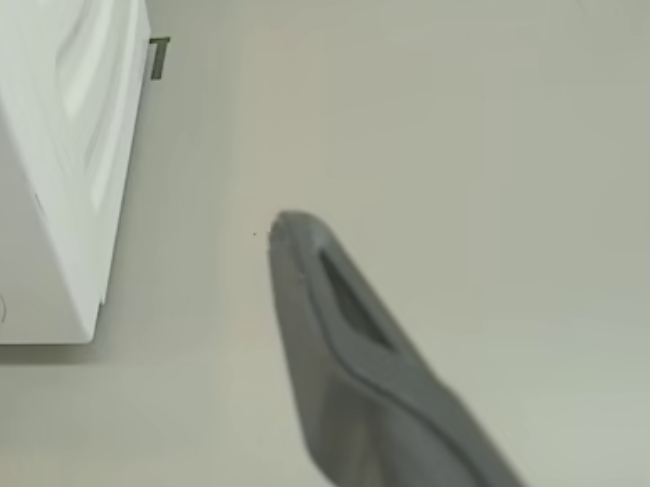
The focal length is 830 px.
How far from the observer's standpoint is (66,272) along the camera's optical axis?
543 millimetres

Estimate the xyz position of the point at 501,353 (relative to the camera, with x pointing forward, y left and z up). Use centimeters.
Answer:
(63.2, -11.4, -7.3)

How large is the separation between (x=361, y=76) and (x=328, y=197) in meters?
0.18

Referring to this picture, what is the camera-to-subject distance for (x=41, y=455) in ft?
1.87

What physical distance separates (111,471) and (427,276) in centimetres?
27.6

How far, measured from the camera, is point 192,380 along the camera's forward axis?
0.61 m

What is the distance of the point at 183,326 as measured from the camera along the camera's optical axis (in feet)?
2.12

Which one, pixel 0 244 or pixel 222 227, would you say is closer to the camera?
pixel 0 244

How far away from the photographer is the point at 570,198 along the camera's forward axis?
0.73 metres

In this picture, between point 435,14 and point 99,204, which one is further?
point 435,14

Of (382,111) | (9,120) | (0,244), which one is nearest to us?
(9,120)

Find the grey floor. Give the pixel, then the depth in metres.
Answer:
(545, 205), 0.729 metres

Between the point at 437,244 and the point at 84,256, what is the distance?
280mm

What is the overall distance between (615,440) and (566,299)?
11.1cm

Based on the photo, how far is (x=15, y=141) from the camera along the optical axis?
0.45 meters

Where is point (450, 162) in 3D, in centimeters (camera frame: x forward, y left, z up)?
(76.5, -10.4, 7.1)

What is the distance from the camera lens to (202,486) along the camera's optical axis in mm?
558

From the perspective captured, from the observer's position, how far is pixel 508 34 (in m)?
0.89
